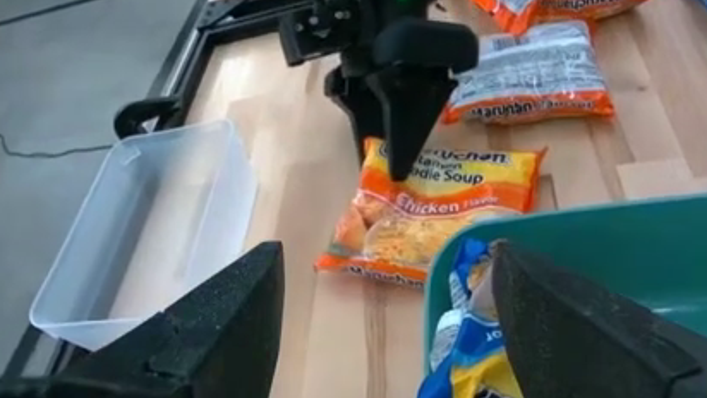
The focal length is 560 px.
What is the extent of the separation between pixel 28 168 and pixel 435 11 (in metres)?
2.24

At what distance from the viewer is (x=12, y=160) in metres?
2.37

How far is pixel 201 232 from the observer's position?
0.39 metres

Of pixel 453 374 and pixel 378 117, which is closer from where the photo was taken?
pixel 453 374

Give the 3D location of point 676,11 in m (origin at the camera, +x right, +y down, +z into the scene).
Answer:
(0.277, -0.161, 0.471)

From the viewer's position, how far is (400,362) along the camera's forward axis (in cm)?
35.4

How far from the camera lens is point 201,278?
0.38 meters

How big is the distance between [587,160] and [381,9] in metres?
0.18

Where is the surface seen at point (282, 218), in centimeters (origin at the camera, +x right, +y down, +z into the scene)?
(-5.9, 1.6, 46.2)

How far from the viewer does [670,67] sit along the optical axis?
435 mm

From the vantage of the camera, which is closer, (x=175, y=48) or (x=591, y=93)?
(x=591, y=93)

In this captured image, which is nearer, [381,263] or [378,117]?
[381,263]

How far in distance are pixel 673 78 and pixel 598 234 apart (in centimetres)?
21.2

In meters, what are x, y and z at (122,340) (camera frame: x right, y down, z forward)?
(-0.028, 0.017, 0.067)

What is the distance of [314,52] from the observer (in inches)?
15.15

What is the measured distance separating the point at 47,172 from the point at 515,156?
229.5 cm

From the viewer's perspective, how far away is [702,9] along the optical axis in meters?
0.46

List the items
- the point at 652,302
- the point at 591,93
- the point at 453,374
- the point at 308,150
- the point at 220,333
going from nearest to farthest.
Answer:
the point at 220,333 → the point at 453,374 → the point at 652,302 → the point at 591,93 → the point at 308,150

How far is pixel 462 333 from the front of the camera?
229mm

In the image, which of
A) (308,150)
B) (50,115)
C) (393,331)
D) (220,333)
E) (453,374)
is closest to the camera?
(220,333)

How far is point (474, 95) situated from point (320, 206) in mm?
153

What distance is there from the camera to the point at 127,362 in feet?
0.20

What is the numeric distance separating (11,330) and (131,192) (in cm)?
155.6
